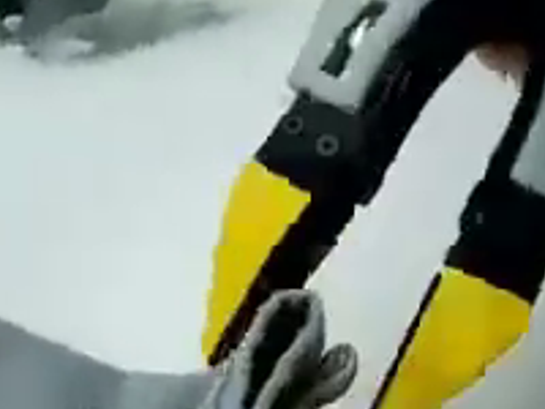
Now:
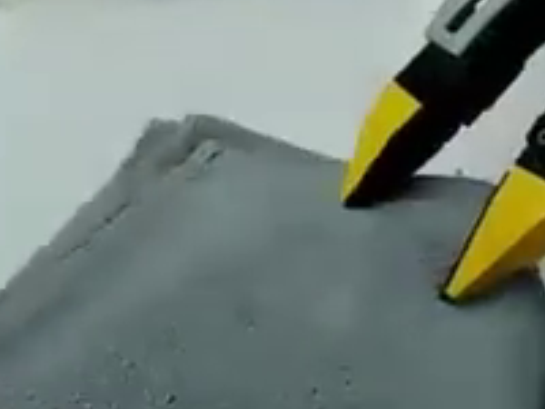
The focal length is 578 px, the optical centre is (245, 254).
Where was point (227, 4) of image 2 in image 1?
[118, 79]
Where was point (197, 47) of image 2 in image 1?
[81, 136]
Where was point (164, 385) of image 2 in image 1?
out of view
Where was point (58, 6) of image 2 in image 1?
out of view
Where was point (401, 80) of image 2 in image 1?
moved
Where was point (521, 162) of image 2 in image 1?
moved
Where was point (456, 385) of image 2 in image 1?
out of view
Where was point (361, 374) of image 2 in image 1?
out of view
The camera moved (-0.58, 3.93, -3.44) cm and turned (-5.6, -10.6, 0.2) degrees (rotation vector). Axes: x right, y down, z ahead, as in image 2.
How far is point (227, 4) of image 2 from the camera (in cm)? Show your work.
Match in image 1: (118, 79)
Lens distortion: too large to triangulate
Depth by eye: about 50.6 cm
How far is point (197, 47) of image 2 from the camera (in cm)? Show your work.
Match in image 1: (81, 136)
Lens distortion: too large to triangulate
Depth by eye: about 42.1 cm
